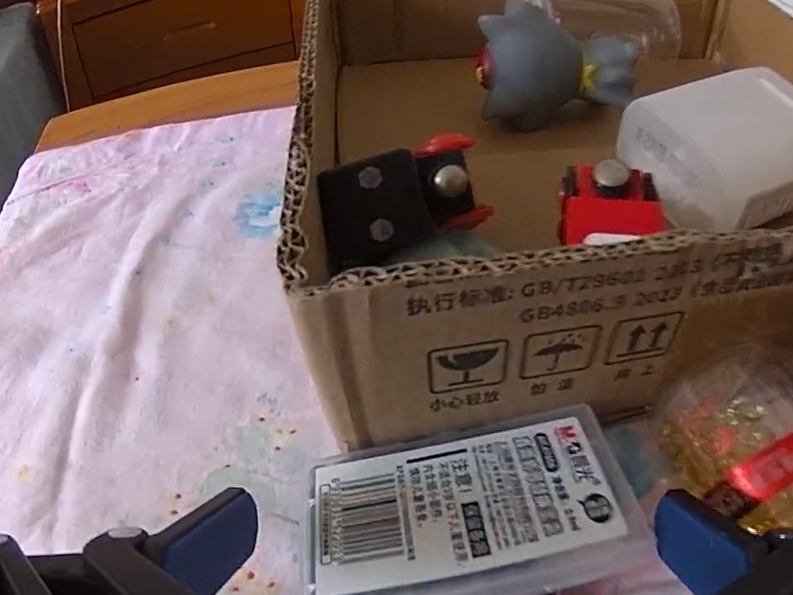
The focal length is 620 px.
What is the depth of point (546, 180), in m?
0.249
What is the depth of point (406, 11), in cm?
30.0
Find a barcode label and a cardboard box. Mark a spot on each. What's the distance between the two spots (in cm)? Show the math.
Barcode label: at (364, 522), depth ≈ 15.3 cm
Cardboard box: at (410, 351), depth ≈ 14.4 cm
Offset in the image plane ≈ 4.6 cm
Depth offset = 15.3 − 14.4 = 0.9 cm
Straight-line distance = √(offset in the image plane² + depth offset²) = √(4.6² + 0.9²) = 4.7 cm
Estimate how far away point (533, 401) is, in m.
0.173
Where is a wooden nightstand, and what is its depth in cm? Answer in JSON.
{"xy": [213, 2], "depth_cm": 83.6}
